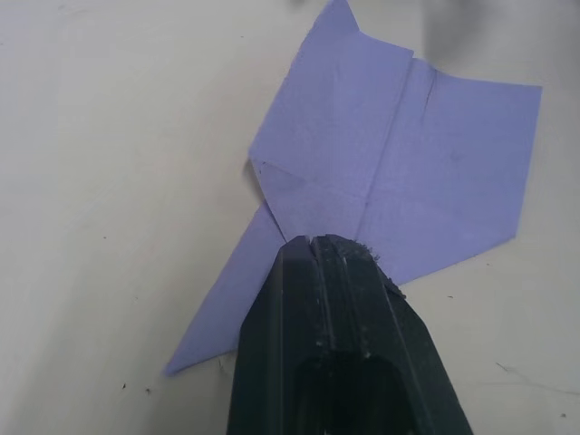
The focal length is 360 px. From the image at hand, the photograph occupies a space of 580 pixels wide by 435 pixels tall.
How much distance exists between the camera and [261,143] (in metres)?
0.12

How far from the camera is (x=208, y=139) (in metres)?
0.12

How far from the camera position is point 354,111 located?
123 mm

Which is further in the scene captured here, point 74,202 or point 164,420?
point 74,202

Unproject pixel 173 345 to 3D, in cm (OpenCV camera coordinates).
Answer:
(-2.9, 3.2, 8.7)

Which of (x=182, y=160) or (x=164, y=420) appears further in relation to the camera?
(x=182, y=160)

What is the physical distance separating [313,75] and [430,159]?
52mm

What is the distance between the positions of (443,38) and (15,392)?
196 mm

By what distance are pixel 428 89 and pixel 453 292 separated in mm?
79

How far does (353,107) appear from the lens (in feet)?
0.41

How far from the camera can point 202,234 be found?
0.10 metres

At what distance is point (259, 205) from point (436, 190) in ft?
0.18

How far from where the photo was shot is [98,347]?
0.285 feet

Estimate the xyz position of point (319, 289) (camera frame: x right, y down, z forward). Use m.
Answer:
(0.005, 0.013, 0.065)

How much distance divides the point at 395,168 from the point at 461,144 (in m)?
0.03

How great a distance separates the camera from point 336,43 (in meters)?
0.14

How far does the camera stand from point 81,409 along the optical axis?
3.15 inches

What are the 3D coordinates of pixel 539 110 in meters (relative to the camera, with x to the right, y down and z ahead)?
(0.094, -0.040, 0.133)

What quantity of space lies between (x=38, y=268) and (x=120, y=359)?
39mm

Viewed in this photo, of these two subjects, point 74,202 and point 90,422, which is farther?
point 74,202

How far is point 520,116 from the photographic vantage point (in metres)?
0.13
